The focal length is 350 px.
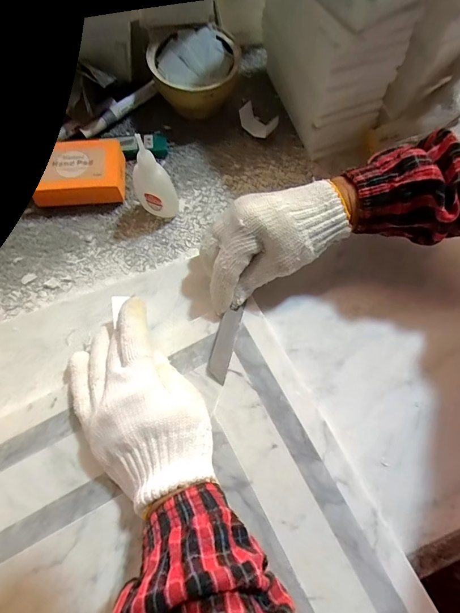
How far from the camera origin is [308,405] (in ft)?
0.992

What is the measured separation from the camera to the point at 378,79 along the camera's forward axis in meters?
0.343

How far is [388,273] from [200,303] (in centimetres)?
18.9

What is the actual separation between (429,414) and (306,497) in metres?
0.131

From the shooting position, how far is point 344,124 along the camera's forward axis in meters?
0.376

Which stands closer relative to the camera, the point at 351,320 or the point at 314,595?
the point at 314,595

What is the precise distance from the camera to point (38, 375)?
316 mm

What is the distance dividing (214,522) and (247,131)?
40.3cm

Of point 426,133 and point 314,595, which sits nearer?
point 314,595

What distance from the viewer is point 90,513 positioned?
0.899ft

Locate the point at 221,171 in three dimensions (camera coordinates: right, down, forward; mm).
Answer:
(-10, -156, 404)

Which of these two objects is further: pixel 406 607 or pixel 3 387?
pixel 3 387

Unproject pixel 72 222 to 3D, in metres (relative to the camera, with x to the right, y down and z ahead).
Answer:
(-0.171, -0.092, 0.381)

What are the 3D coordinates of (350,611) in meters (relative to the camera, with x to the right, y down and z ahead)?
(0.089, 0.224, 0.258)

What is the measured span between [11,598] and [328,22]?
522mm

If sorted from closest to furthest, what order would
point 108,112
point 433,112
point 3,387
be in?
point 3,387 → point 433,112 → point 108,112

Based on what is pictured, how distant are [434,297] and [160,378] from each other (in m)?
0.274

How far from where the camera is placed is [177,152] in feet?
1.347

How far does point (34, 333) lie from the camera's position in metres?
0.328

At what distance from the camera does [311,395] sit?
0.311 metres

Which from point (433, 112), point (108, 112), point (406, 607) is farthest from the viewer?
point (108, 112)

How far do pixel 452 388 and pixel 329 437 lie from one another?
0.404 feet

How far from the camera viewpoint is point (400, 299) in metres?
0.342
